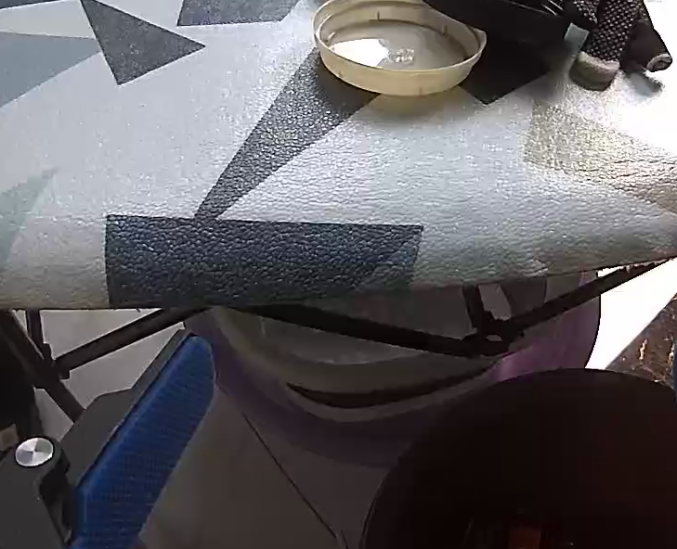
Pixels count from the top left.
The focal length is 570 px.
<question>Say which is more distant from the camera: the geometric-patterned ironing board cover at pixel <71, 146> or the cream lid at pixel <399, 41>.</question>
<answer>The cream lid.</answer>
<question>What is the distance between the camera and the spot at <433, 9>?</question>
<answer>29.8 centimetres.</answer>
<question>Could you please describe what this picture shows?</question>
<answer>A shallow, cream-coloured round lid sits on a surface with a grey and white geometric pattern, with dark folding supports, a purple-edged container and a dark round container below, and a blue gripper part at the lower left.</answer>
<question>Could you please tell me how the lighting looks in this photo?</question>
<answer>Bright on top, shadowy underneath.</answer>
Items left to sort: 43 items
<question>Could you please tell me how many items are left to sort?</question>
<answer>43 items.</answer>
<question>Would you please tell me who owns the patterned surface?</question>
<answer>Sorry, the photo can't tell me that.</answer>
